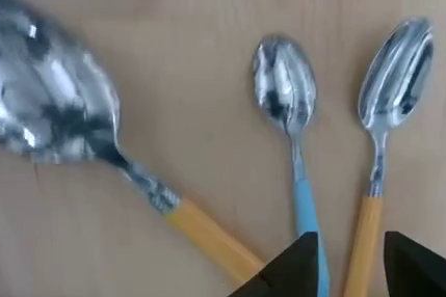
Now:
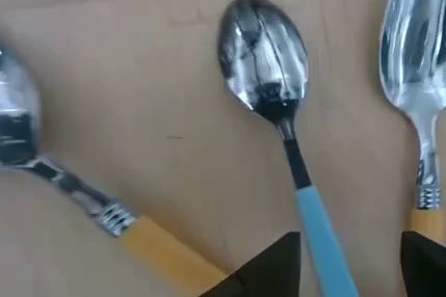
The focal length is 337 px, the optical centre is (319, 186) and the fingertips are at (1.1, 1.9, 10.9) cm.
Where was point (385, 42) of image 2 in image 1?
[367, 86]
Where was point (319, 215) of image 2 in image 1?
[308, 200]
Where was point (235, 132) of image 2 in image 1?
[254, 131]
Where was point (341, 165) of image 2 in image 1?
[323, 162]
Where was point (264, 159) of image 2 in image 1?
[272, 154]
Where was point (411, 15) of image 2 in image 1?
[386, 72]
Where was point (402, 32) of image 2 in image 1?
[379, 82]
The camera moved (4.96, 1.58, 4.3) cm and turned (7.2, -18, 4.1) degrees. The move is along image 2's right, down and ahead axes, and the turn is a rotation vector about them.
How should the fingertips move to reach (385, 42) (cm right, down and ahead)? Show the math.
Same point in image 1: (367, 86)
Lens distortion: small
With the camera's turn undone = (367, 86) rotated by (-7.2, 18, -4.1) degrees = (474, 116)
Shift in x = 474 − 385 = 89 px
Pixels from centre = 474 − 319 = 155 px
Depth = (focal length × move right − pixels from centre × move ahead) / shift = (337 × 4.96 − 155 × 4.3) / 89 = (1671.52 − 666.5) / 89 = 1005.02 / 89 = 11.3 cm
Right of the camera = (x − centre x) × depth / focal length = (385 − 319) × 11.3 / 337 = 2.2 cm
Down from the camera = (y − centre y) × depth / focal length = (42 − 186) × 11.3 / 337 = -4.8 cm
Offset = (right, down, depth) − fingertips = (2.2, -4.8, 11.3) − (1.1, 1.9, 10.9) = (1.1, -6.7, 0.4) cm
Between the fingers? no
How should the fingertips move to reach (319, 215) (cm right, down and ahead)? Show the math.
Same point in image 1: (308, 200)
Lens distortion: small
With the camera's turn undone = (308, 200) rotated by (-7.2, 18, -4.1) degrees = (420, 242)
Shift in x = 420 − 319 = 101 px
Pixels from centre = 420 − 319 = 101 px
Depth = (focal length × move right − pixels from centre × move ahead) / shift = (337 × 4.96 − 101 × 4.3) / 101 = (1671.52 − 434.3) / 101 = 1237.22 / 101 = 12.2 cm
Right of the camera = (x − centre x) × depth / focal length = (319 − 319) × 12.2 / 337 = 0.0 cm
Down from the camera = (y − centre y) × depth / focal length = (215 − 186) × 12.2 / 337 = 1.0 cm
Offset = (right, down, depth) − fingertips = (0.0, 1.0, 12.2) − (1.1, 1.9, 10.9) = (-1.1, -0.9, 1.3) cm
Between the fingers? no
